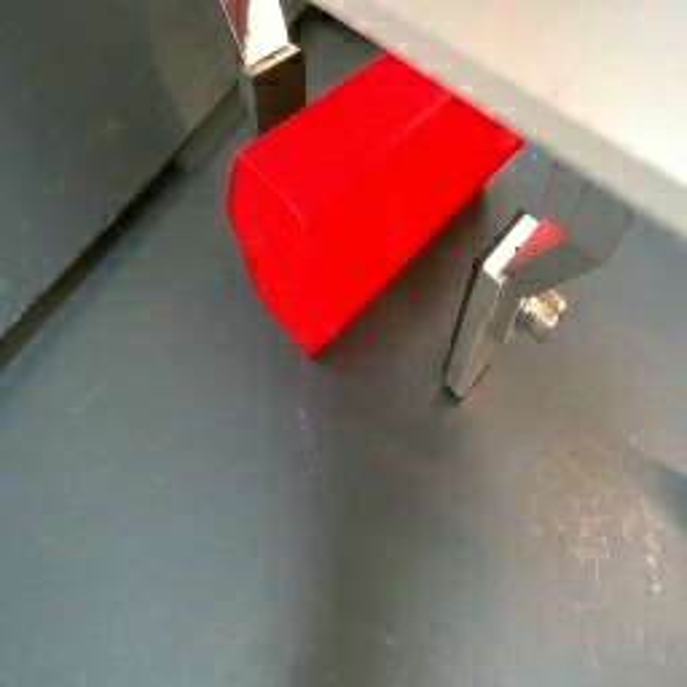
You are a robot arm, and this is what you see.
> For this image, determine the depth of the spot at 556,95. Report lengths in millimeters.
63 mm
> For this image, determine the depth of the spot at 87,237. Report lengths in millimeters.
144 mm
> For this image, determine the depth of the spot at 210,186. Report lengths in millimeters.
172 mm
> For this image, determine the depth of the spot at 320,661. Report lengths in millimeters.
99 mm
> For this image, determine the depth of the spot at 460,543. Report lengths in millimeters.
111 mm
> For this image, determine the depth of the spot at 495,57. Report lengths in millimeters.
68 mm
